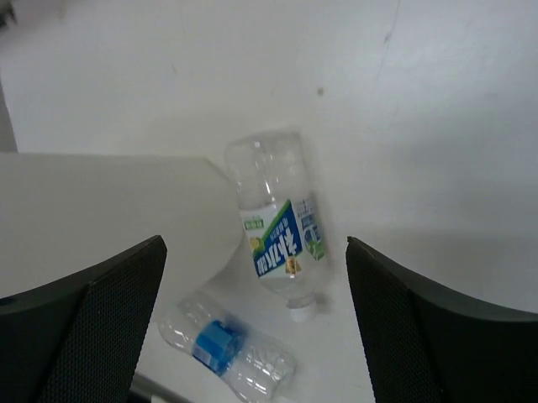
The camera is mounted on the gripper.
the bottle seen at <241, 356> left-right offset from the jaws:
left by 3.2 cm
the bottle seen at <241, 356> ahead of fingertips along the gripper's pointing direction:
4.2 cm
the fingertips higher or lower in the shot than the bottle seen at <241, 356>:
higher
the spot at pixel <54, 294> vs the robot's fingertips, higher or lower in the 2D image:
lower
